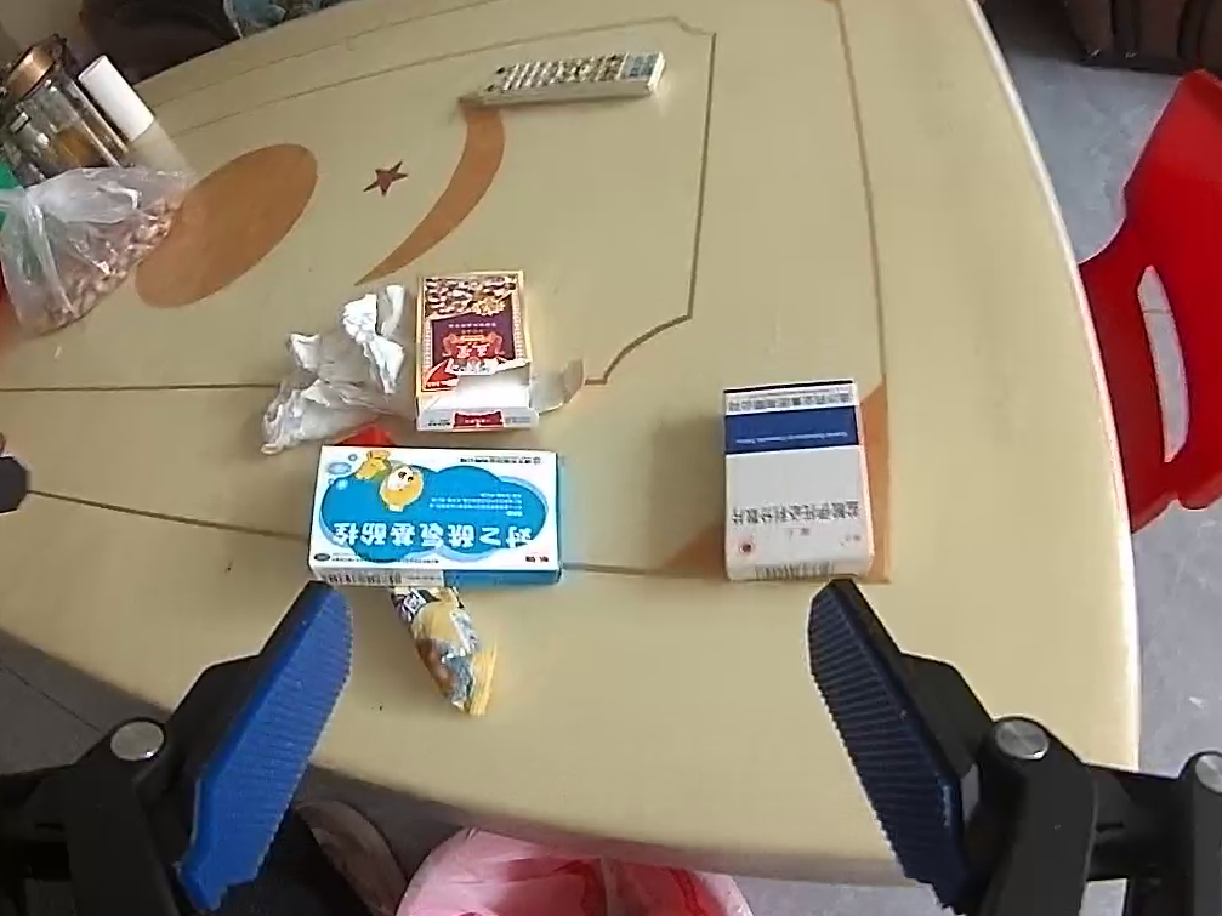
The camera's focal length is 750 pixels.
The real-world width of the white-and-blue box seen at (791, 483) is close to 0.062 m.
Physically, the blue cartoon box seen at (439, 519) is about 0.113 m in length.
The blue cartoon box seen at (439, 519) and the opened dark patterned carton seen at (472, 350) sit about 0.100 m from each other.
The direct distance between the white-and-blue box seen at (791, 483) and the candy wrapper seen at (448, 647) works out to 0.161 m.
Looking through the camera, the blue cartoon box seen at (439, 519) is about 0.325 m away.
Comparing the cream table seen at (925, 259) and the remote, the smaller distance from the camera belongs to the cream table.
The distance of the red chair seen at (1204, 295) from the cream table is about 0.246 m.
